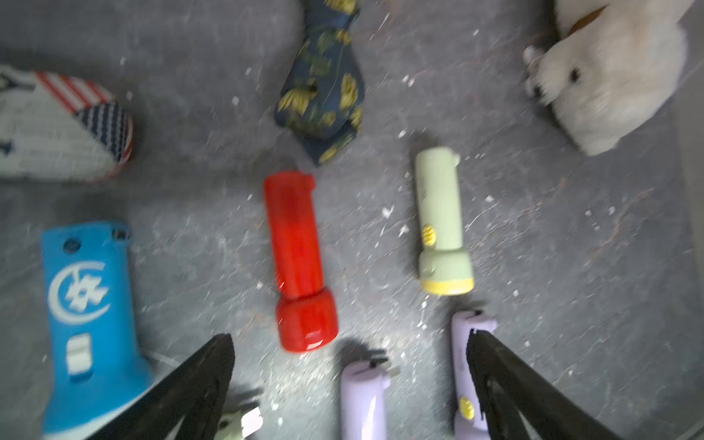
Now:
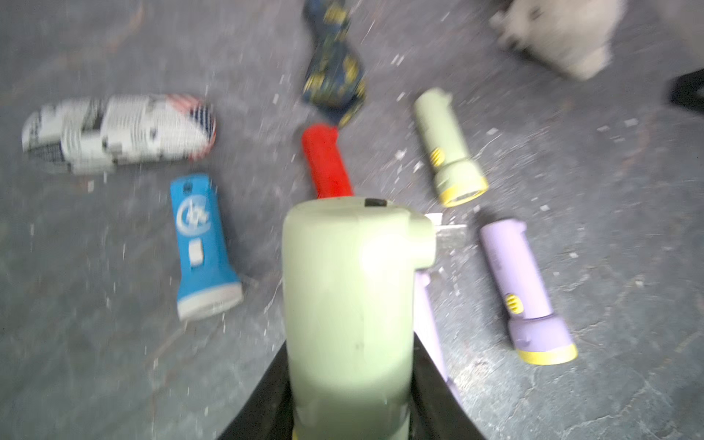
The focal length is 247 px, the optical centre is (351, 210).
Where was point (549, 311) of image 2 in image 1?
hidden
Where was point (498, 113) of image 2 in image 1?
[500, 178]
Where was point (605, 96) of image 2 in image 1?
[599, 178]
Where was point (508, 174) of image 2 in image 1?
[491, 252]
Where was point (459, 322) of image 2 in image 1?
[409, 409]
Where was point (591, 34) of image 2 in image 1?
[620, 127]
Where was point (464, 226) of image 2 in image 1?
[436, 307]
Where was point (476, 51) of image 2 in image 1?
[496, 92]
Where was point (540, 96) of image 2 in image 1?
[544, 166]
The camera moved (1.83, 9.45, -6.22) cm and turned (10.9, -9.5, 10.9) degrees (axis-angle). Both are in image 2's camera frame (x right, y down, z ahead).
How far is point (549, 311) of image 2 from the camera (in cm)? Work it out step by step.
Same point in image 1: hidden, so can't triangulate
Depth by eye ≈ 21.6 cm
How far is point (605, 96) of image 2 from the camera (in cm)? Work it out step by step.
Same point in image 1: (599, 178)
Lens distortion: small, but non-square pixels can throw off triangulation
Depth by eye ≈ 32.7 cm
